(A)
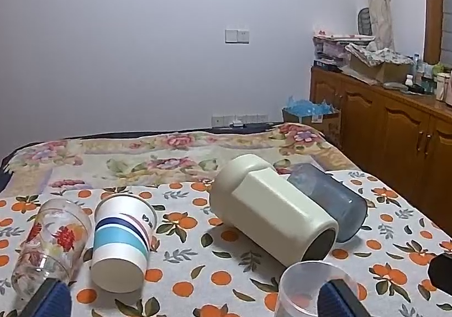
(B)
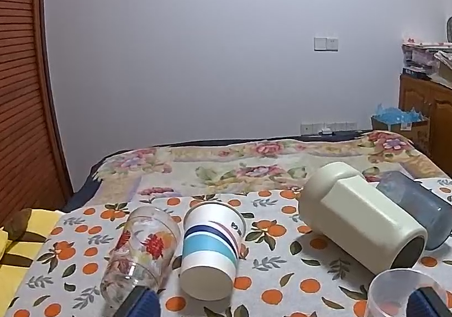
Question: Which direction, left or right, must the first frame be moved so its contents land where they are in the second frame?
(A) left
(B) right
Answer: B

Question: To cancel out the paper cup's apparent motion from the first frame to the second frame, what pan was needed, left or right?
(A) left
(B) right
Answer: B

